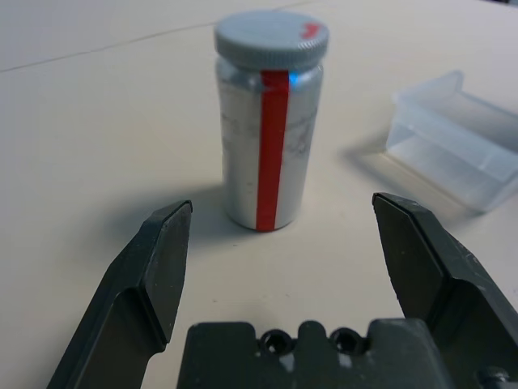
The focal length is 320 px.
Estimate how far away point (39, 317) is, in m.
0.16
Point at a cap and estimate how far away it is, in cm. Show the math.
Location: (256, 40)
Endpoints: (215, 40), (328, 40)
Apparent size = 328 - 215 = 113 px
Physical size ≈ 4.6 cm
Distance = focal length * physical size / apparent size = 320 * 4.6 / 113 = 13.0 cm
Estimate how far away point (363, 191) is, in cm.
23.7
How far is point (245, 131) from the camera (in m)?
0.15
